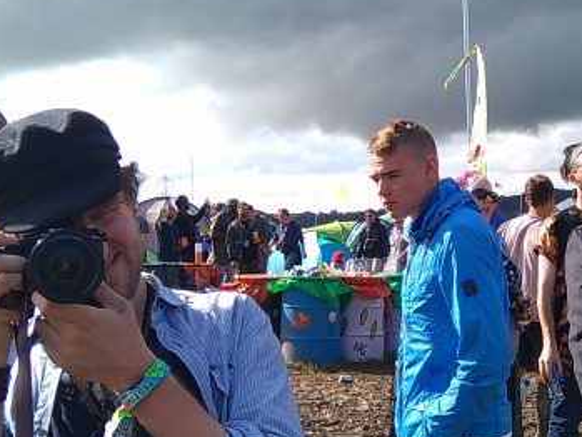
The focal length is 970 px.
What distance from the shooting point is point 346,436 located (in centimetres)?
772

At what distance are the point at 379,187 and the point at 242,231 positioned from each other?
1793cm

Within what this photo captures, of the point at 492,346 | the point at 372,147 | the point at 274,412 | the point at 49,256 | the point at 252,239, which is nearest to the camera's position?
the point at 49,256

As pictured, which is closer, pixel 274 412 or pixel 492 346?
pixel 274 412

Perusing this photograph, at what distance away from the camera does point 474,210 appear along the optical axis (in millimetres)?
3485

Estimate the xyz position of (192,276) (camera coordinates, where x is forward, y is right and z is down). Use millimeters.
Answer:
(13536, -1330, 798)

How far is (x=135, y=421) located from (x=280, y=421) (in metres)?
0.25

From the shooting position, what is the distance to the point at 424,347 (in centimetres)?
333

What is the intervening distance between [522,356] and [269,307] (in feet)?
18.6

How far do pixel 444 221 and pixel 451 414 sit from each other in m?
0.71

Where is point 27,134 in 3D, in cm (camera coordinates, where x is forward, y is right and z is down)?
(158, -41, -13)

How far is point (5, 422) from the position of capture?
1653mm

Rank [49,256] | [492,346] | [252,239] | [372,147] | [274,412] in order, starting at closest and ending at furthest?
[49,256] → [274,412] → [492,346] → [372,147] → [252,239]

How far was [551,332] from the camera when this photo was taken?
15.5 ft

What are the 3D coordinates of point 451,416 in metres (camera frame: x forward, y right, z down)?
(3.06, 0.52, 0.63)

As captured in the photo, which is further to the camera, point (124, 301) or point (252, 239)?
point (252, 239)

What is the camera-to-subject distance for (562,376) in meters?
4.72

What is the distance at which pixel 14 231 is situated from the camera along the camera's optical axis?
5.11 feet

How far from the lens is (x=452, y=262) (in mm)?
3280

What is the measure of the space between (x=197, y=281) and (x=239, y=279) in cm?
235

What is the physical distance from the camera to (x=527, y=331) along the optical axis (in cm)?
586

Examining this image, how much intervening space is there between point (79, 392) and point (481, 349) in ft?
5.81

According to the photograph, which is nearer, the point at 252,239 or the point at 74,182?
the point at 74,182
